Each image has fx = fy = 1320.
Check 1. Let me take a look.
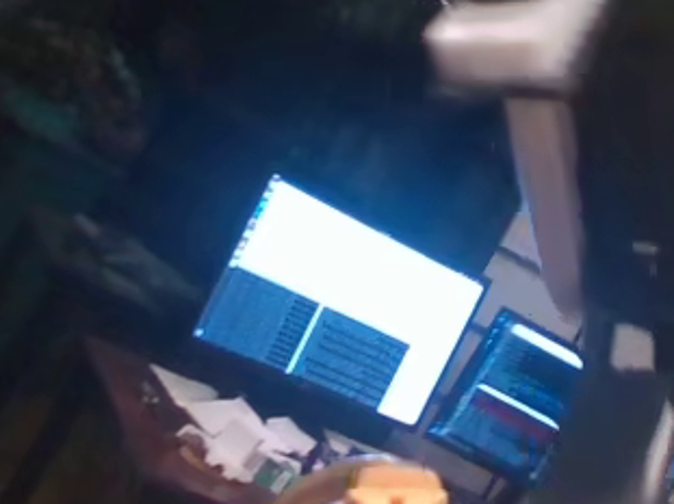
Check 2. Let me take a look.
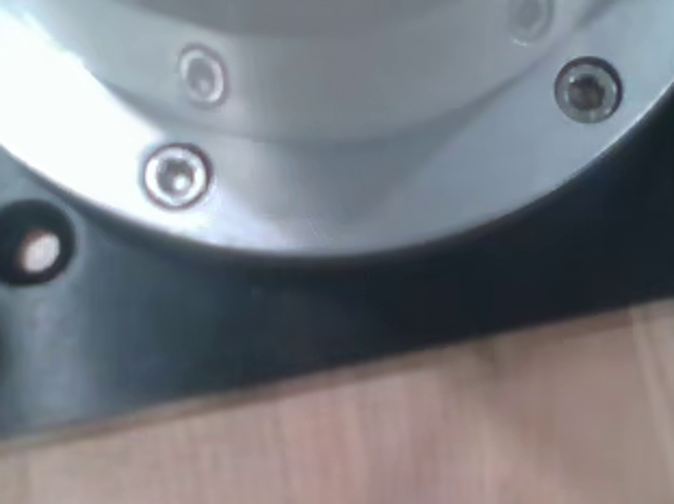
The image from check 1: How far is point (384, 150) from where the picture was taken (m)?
3.44m.
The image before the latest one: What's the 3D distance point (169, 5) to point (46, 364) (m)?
0.91m.
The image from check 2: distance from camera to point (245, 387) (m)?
0.17m.
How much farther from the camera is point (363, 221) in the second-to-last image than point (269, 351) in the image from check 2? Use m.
2.60m.
